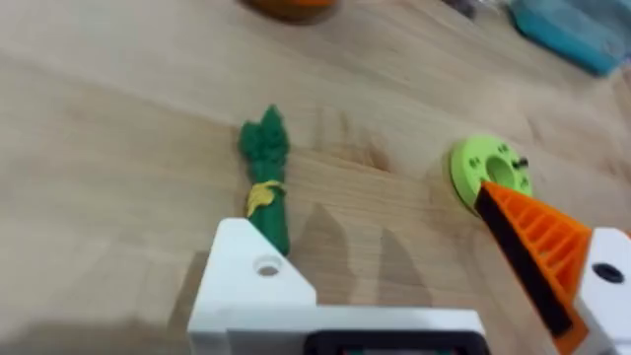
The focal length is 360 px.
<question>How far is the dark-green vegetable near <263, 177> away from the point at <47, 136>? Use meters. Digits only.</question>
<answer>0.12</answer>
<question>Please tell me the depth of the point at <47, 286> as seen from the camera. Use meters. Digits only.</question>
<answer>0.18</answer>
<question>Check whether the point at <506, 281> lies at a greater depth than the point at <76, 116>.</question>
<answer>yep</answer>
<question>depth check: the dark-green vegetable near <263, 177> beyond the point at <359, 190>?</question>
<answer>nope</answer>
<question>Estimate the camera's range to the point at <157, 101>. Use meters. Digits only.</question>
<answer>0.24</answer>
